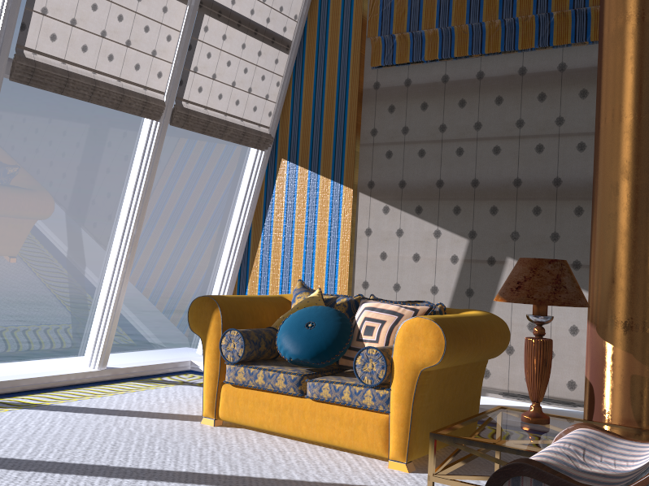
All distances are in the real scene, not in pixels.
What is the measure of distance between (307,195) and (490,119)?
1847 mm

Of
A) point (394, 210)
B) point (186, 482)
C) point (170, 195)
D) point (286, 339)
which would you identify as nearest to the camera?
point (186, 482)

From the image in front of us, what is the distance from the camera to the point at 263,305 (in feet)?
16.3

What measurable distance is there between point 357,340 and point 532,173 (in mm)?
2299

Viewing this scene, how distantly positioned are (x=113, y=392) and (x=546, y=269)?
3.52 metres

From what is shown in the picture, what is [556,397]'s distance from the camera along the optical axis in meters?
5.54

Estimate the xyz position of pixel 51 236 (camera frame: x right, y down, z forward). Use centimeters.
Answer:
(-1048, -27, 2744)

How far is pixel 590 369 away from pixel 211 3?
4.09 metres

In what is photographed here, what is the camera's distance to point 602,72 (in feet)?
12.6

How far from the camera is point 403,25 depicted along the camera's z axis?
20.4ft

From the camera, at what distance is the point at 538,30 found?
224 inches

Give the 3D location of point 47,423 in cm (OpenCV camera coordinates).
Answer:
(-168, 109, 434)

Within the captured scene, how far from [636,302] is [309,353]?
5.83 feet

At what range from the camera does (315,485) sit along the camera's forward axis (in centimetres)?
347

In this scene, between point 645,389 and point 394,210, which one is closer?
point 645,389

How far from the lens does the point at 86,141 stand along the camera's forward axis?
28.2 metres

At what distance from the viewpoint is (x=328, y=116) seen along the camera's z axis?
6737 mm

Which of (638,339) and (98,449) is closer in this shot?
(638,339)

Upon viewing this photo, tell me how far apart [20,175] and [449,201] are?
78.8 ft

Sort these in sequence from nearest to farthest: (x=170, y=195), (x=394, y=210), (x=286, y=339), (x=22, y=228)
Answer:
(x=286, y=339), (x=394, y=210), (x=22, y=228), (x=170, y=195)

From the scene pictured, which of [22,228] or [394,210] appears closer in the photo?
[394,210]

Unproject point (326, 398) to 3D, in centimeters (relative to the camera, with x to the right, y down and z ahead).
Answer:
(1, 88, 410)

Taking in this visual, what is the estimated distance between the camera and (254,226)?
23.3ft
